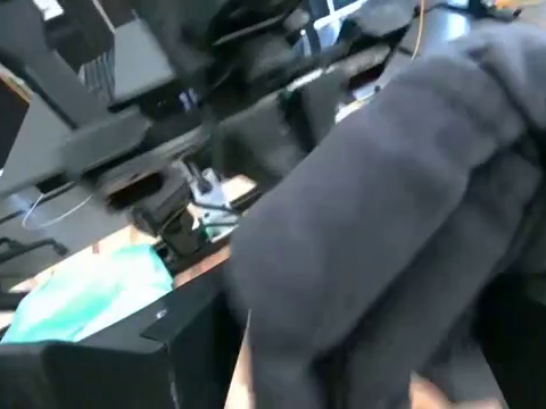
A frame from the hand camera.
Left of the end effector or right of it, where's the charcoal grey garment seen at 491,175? Right
